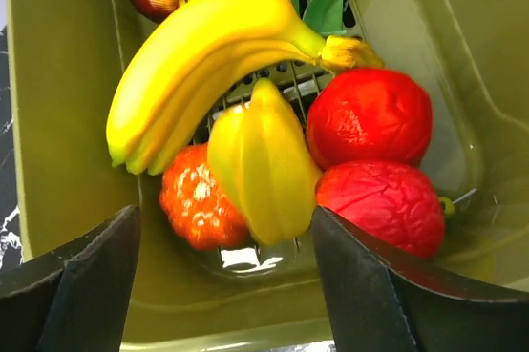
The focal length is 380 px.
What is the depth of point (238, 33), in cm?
23.4
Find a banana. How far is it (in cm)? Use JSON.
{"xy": [227, 33], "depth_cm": 23.2}
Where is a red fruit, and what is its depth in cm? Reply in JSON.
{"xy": [384, 196], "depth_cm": 18.7}
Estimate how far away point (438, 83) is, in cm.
26.9
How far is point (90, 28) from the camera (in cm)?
30.1
